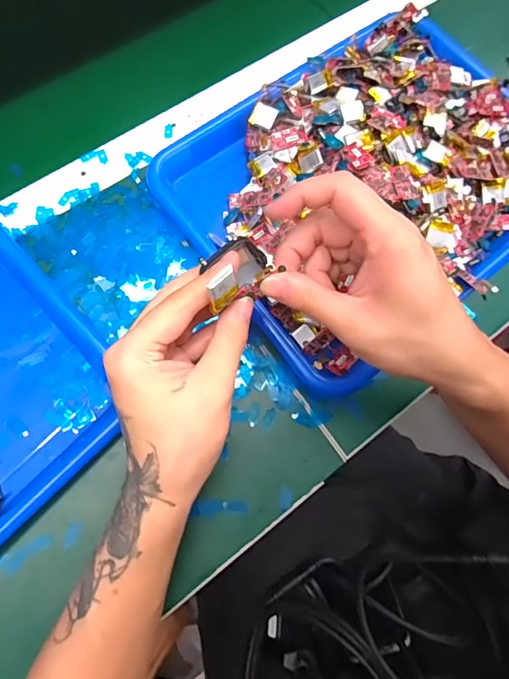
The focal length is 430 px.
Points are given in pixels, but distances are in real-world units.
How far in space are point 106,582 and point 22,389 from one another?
0.504 feet

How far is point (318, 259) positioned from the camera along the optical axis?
0.270 meters

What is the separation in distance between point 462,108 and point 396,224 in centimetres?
25.0

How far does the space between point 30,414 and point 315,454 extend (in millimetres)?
215

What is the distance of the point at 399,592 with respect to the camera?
451 mm

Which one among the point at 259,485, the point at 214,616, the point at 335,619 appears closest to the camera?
the point at 259,485

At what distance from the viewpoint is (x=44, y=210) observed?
0.349m

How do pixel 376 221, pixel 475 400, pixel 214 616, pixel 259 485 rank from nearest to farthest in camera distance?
pixel 376 221
pixel 475 400
pixel 259 485
pixel 214 616

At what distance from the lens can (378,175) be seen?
0.328m

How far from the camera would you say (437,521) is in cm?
45.7

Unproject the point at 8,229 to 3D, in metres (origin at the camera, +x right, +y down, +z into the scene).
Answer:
(-0.212, -0.094, 0.340)

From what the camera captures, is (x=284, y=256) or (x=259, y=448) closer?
(x=284, y=256)

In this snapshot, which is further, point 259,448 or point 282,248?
point 259,448

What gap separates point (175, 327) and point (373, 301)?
10.6cm

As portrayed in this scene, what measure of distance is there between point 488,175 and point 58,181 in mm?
364

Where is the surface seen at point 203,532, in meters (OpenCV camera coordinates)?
(-0.038, 0.132, 0.321)

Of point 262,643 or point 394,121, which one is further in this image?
point 262,643

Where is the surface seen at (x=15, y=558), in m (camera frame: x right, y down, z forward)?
(-0.167, 0.149, 0.305)

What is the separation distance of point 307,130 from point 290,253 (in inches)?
6.43

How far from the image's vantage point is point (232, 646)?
0.416 metres

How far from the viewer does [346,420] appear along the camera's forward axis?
0.353 m

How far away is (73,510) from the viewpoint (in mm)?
318

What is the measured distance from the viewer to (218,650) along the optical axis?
432mm
